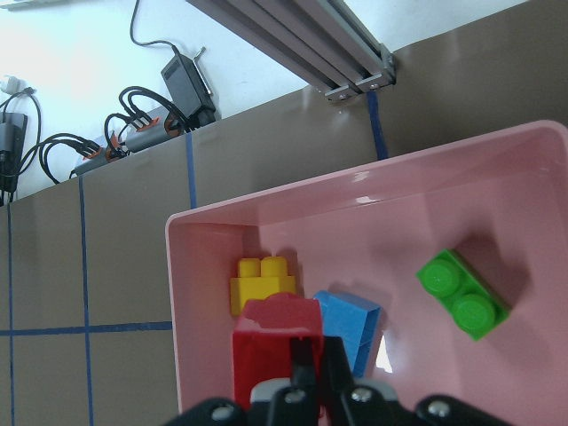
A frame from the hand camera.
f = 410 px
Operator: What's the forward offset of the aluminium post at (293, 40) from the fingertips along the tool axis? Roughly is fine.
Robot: Approximately 6 inches.
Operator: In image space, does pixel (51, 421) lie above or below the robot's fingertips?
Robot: Below.
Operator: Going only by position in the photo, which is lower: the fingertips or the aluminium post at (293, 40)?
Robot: The fingertips.
